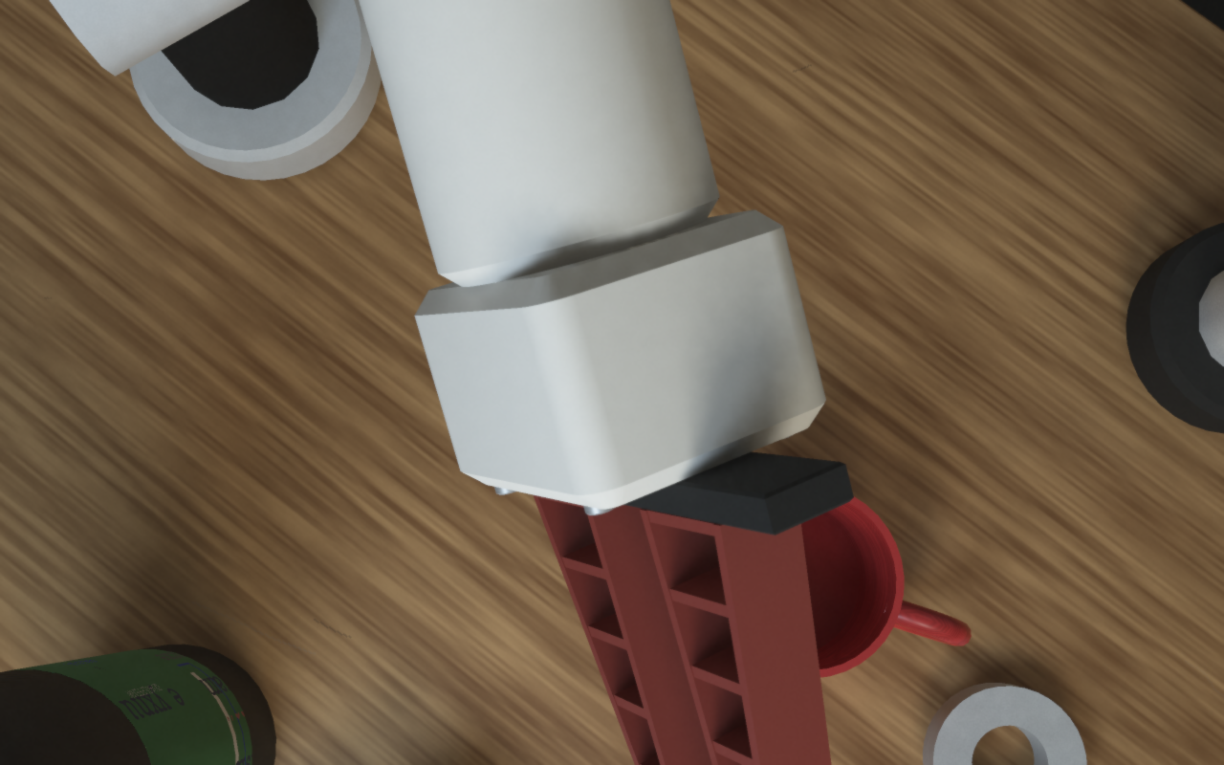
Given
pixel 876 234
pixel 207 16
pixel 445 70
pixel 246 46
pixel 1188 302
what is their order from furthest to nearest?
pixel 876 234 > pixel 1188 302 > pixel 246 46 > pixel 207 16 > pixel 445 70

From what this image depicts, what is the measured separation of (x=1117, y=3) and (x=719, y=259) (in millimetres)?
505

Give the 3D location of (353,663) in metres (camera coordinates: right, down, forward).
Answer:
(-0.112, 0.122, 0.585)

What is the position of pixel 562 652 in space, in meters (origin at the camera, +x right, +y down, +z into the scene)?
(-0.021, 0.117, 0.586)

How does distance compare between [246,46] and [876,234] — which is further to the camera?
[876,234]

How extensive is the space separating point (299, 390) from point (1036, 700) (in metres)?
0.344

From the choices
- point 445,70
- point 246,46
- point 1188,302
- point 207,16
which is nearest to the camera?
point 445,70

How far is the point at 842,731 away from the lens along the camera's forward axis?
1.909 feet

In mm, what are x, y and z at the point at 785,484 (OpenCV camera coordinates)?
(24, 14, 186)

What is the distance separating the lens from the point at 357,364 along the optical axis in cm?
60.3

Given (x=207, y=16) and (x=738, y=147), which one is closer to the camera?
(x=207, y=16)

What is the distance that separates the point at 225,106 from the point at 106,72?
8.0 centimetres

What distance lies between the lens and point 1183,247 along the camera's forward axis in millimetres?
579

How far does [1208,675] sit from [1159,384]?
0.128 metres

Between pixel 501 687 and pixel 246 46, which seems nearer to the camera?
pixel 246 46

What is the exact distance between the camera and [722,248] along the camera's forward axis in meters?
0.202

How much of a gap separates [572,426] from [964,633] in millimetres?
373

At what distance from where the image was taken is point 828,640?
583 mm

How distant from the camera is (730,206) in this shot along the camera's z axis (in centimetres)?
61.4

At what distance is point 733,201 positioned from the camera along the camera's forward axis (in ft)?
2.016

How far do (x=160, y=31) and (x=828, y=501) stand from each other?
14.10 inches

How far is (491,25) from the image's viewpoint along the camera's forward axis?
0.193m

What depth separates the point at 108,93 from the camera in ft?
2.036
